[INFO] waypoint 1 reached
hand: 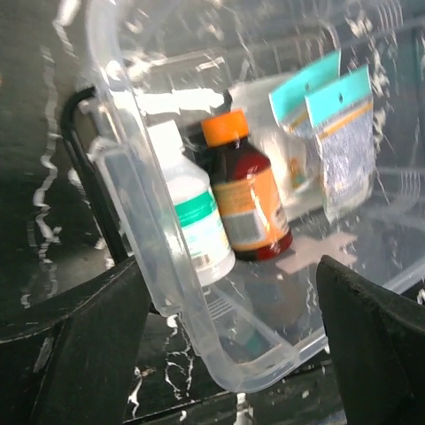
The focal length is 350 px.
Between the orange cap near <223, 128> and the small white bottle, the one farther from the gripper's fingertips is the orange cap.
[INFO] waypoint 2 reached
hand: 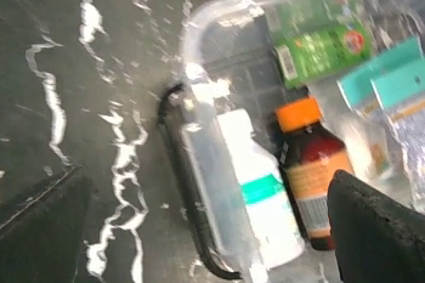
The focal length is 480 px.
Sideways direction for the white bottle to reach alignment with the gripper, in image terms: left.
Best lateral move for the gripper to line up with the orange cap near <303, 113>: right.
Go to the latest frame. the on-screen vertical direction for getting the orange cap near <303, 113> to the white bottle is down
